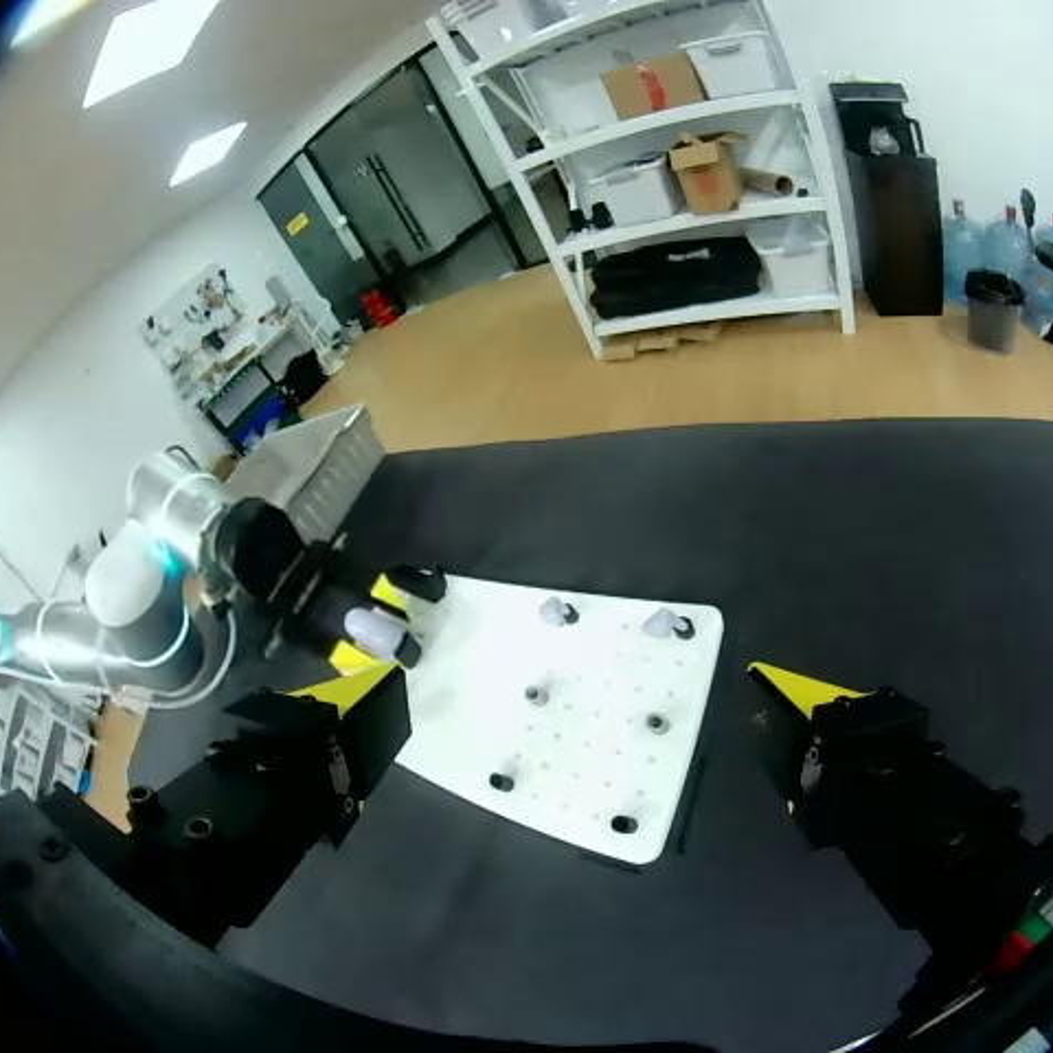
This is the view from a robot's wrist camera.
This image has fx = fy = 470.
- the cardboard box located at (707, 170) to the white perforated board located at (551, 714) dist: 1670 millimeters.
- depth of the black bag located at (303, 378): 3764 millimeters.
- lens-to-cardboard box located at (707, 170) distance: 1236 millimeters.
